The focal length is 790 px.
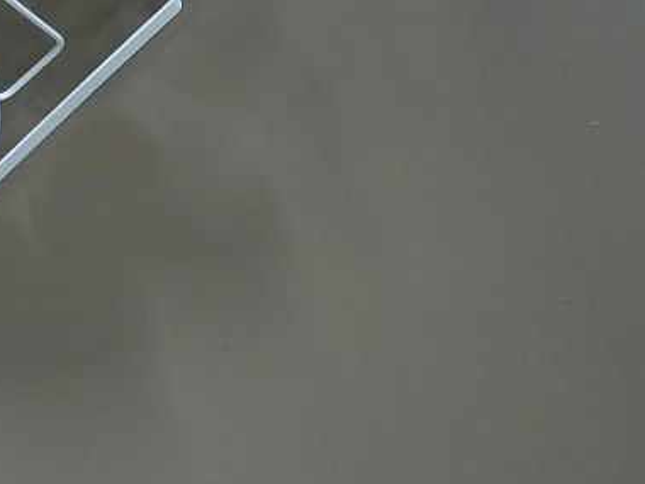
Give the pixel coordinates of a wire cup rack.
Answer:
(95, 70)

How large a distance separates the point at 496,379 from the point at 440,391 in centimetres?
2.6

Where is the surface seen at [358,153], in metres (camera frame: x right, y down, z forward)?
(0.018, -0.044, 0.391)

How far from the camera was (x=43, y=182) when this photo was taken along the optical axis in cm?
40.2

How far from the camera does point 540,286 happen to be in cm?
38.3

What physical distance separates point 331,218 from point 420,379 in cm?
8.7

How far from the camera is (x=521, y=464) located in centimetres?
38.1

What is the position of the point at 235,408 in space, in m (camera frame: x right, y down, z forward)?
(-0.043, 0.082, 0.392)

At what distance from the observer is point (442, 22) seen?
38.9cm

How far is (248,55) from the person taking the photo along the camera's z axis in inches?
15.58

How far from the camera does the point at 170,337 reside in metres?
0.395

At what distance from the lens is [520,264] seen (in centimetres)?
38.4

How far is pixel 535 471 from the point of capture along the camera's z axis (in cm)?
38.1

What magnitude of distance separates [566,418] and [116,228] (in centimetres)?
23.4

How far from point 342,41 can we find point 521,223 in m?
0.124
